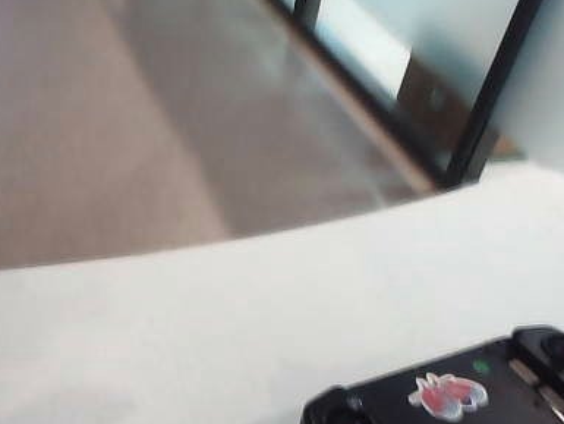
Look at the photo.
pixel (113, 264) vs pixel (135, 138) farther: pixel (135, 138)
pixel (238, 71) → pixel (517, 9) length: 98 cm
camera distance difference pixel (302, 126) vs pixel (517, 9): 46 cm
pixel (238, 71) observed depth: 234 cm
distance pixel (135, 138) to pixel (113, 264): 149 cm
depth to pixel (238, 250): 51 cm
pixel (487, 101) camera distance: 180 cm
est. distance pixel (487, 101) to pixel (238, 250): 145 cm
